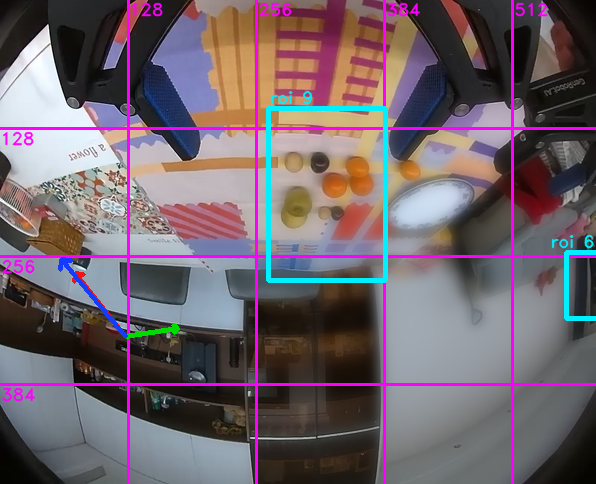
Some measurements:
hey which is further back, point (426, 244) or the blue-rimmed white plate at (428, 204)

point (426, 244)

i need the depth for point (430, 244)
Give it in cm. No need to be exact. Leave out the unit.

131

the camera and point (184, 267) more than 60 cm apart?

Yes.

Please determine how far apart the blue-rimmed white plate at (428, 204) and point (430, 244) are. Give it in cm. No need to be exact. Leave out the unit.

106

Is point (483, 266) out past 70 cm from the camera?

Yes.

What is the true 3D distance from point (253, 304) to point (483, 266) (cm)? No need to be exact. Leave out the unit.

206

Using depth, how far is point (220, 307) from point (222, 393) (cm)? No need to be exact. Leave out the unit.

78

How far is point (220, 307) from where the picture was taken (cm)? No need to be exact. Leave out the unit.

123

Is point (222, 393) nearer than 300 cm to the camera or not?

Yes.

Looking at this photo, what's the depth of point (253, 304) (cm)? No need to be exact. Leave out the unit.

146

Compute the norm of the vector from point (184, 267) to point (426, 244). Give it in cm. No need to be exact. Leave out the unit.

141

